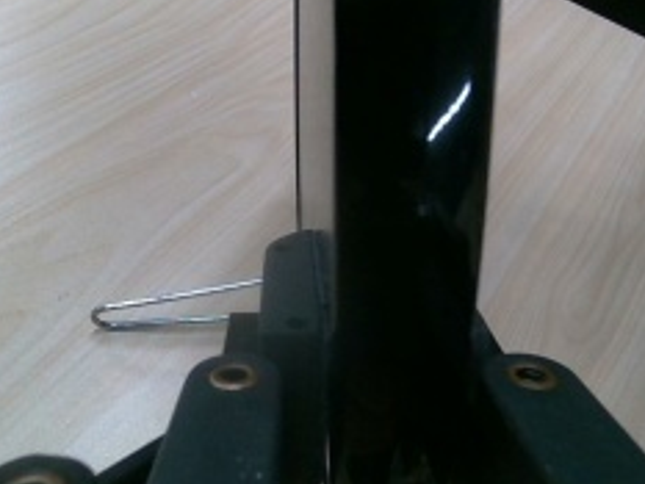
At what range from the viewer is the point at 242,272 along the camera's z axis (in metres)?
0.238

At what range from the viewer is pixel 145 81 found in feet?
0.970

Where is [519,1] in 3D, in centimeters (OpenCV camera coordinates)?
(14.0, -17.2, 43.7)

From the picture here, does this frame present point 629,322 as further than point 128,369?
Yes

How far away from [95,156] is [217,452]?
0.224 m

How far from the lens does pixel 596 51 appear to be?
41.6 centimetres

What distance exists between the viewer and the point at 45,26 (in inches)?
12.04

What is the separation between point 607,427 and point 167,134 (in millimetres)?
244

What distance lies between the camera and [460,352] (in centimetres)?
6.6

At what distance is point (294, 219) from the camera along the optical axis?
26.2cm

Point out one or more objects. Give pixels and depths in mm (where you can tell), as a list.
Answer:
- thin bent wire [161, 302]
- plate [411, 120]: 57 mm

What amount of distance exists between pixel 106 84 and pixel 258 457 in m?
0.268

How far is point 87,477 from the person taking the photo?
0.194ft

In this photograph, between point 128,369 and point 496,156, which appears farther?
point 496,156

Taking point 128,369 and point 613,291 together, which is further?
point 613,291

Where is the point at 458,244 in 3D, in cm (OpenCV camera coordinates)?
(1.4, 0.0, 6.2)

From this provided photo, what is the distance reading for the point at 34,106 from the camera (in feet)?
0.879

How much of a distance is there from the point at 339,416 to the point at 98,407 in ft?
0.485
